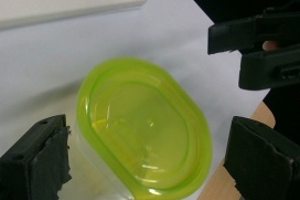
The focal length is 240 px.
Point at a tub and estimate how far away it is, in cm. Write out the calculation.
Location: (146, 135)
Endpoints: (89, 72), (195, 190)
Apparent size = √((195 − 89)² + (190 − 72)²) = 159 px
Physical size ≈ 10.1 cm
Depth = focal length × physical size / apparent size = 240 × 10.1 / 159 = 15.2 cm
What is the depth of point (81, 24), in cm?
26.4
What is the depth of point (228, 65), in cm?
40.9
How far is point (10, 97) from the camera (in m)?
0.184
